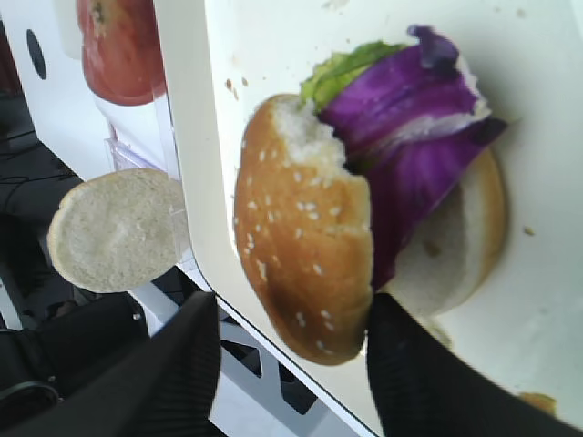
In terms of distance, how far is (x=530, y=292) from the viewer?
5.72 inches

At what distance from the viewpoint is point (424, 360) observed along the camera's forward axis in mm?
83

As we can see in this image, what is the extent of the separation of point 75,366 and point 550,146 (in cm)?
42.8

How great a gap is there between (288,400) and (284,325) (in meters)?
0.385

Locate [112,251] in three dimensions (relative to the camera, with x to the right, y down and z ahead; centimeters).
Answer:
(-12.1, 3.1, 29.8)

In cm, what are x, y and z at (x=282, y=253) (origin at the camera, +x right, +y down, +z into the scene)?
(-0.3, 1.2, 11.2)

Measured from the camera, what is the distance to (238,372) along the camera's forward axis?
445 mm

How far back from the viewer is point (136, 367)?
0.082 m

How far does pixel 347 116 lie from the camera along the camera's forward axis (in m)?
0.127

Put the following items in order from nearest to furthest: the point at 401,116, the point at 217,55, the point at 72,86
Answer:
the point at 401,116
the point at 217,55
the point at 72,86

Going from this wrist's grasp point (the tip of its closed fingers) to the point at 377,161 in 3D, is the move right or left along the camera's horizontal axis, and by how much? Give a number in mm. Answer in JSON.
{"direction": "right", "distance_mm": 24}

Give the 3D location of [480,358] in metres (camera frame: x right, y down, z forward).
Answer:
(0.071, 0.059, 0.171)

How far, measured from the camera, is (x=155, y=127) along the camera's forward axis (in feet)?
1.056

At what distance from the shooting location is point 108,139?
41.4 cm

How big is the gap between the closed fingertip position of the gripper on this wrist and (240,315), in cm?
15.5

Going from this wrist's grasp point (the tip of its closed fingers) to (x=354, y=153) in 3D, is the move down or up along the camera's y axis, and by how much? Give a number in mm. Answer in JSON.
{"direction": "up", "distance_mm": 40}

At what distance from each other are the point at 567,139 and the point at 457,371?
0.077 metres

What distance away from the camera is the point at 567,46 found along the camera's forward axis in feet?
0.374

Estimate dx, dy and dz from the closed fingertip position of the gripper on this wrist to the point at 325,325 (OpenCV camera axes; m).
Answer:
(0.008, 0.005, -0.013)

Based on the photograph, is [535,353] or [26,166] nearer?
[535,353]

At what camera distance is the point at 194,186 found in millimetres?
271

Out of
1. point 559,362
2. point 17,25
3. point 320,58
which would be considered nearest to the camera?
point 559,362

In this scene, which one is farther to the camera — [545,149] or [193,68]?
[193,68]

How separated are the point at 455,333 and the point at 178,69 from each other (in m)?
0.186

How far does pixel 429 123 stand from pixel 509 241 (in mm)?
54

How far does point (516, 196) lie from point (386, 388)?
2.94 inches

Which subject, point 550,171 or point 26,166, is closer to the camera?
point 550,171
